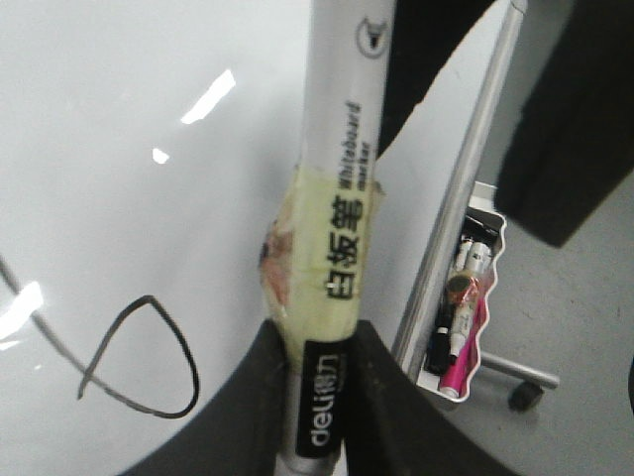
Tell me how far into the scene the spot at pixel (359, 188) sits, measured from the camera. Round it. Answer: 3 in
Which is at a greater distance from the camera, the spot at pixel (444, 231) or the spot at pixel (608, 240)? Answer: the spot at pixel (608, 240)
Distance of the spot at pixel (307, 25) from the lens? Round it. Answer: 9 in
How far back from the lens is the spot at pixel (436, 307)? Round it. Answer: 10 in
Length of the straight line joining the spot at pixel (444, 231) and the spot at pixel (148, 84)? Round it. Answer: 7 in
